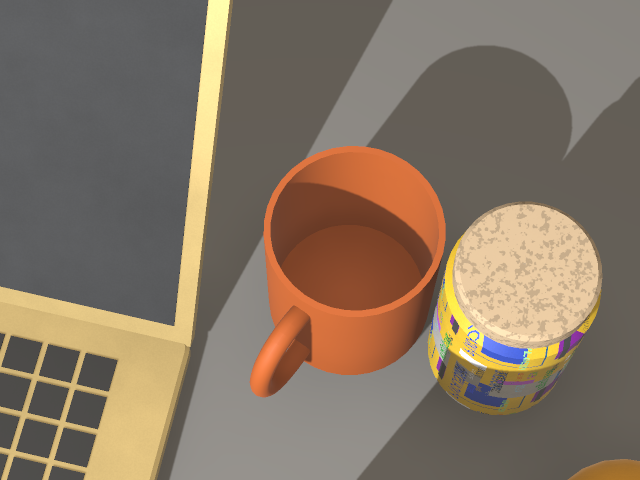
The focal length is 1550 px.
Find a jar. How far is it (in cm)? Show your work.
Location: (513, 307)
Edge pixels: (446, 268), (577, 346)
Size in pixels = sqrt((577 - 446)^2 + (346 - 268)^2) = 152 px
True size: about 6.5 cm
Distance = focal length * true size / size in pixels = 1550 * 6.5 / 152 = 66.3 cm
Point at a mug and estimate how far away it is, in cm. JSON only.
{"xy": [347, 260], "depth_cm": 78.5}
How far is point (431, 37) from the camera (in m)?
0.83
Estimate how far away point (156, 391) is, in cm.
75.0
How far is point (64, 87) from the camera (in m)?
0.69
